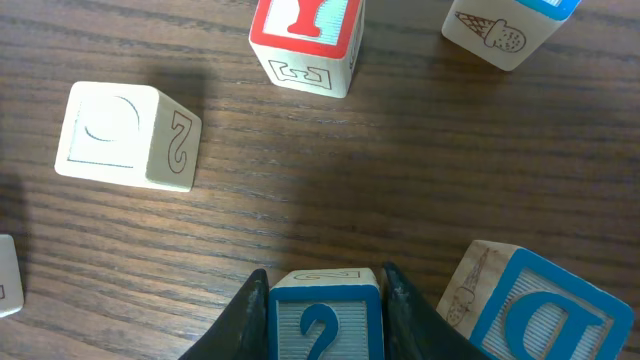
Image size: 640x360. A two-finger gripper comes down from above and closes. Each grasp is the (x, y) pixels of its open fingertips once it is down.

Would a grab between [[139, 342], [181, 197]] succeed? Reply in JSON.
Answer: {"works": false, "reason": "finger_hits_object"}

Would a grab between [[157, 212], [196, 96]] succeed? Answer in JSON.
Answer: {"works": true}

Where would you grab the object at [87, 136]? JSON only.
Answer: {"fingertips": [[154, 58], [162, 242]]}

